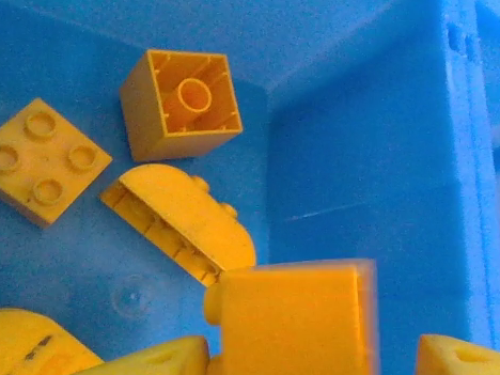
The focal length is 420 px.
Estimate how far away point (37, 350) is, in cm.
12.0
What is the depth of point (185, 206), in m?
0.155
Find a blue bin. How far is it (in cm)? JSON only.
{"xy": [425, 137], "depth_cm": 14.6}
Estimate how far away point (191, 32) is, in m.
0.174
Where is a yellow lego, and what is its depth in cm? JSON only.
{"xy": [35, 161], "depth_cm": 14.0}
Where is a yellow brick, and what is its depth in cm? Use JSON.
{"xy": [295, 370], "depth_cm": 7.9}
